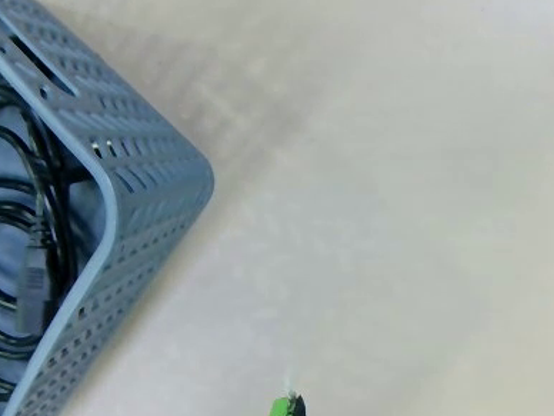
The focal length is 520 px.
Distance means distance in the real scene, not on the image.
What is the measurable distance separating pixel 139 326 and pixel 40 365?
13.4 centimetres

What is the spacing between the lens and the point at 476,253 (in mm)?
266

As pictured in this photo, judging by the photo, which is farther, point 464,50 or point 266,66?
point 266,66

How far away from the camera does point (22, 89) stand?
17.0cm

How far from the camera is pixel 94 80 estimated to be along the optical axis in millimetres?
250

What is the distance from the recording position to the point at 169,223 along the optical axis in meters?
0.246

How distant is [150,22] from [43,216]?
0.418 feet

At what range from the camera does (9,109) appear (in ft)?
1.032

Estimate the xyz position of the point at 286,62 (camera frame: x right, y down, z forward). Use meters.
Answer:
(0.004, -0.079, 0.275)

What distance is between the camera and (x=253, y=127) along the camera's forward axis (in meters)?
0.285

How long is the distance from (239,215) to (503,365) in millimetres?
176

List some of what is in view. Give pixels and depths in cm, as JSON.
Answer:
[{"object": "table", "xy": [447, 112], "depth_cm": 25.9}]

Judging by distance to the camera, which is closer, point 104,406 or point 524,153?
point 524,153

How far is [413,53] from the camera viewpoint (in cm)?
25.9

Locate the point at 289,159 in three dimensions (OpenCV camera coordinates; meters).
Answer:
(0.006, -0.027, 0.283)

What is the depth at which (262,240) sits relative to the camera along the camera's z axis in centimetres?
29.3

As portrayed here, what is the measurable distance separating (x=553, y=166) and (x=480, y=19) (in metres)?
0.088

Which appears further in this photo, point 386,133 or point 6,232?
point 6,232
